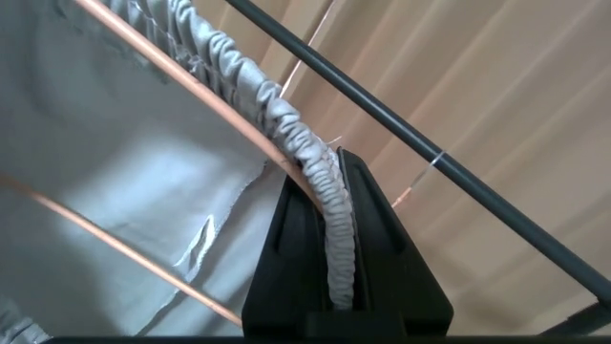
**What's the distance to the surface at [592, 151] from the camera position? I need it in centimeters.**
Roughly 49.9 cm.

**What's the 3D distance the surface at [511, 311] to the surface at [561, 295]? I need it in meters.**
Roughly 0.108 m.

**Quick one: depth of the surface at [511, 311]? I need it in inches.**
Roughly 27.8 in.

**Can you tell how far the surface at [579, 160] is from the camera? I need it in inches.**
Roughly 20.1 in.

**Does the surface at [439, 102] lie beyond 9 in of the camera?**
Yes.

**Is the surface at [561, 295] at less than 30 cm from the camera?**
No.

